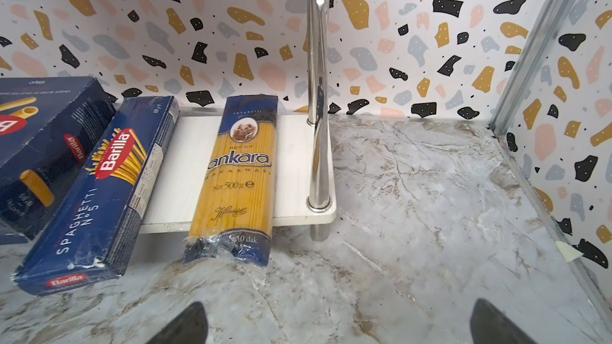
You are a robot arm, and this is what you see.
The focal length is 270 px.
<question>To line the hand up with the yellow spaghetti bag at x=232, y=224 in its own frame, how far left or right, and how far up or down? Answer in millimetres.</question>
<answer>left 107 mm / down 82 mm</answer>
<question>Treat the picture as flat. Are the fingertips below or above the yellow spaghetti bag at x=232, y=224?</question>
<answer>below</answer>
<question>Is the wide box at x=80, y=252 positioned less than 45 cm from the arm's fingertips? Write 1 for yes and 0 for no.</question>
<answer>1</answer>
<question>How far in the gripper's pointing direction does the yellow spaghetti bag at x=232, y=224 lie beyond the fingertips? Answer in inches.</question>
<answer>6 in</answer>
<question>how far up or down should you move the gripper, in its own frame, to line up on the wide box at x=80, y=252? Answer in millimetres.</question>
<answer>down 79 mm</answer>
